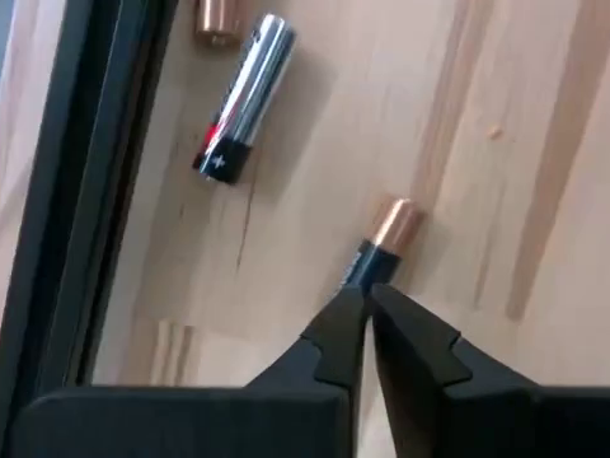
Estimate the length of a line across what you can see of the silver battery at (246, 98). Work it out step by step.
Actual span: about 1.2 cm
Edge pixels: (229, 90), (268, 108)
Apparent span = sqrt((268 - 229)^2 + (108 - 90)^2) = 43 px
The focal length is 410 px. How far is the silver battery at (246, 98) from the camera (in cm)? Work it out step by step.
Distance = focal length * actual span / apparent span = 410 * 1.2 / 43 = 11.4 cm
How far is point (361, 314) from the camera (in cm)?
8.5
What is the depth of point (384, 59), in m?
0.129
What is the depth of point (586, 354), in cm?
14.9
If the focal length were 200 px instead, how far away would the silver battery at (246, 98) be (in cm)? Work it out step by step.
Distance = focal length * actual span / apparent span = 200 * 1.2 / 43 = 5.6 cm
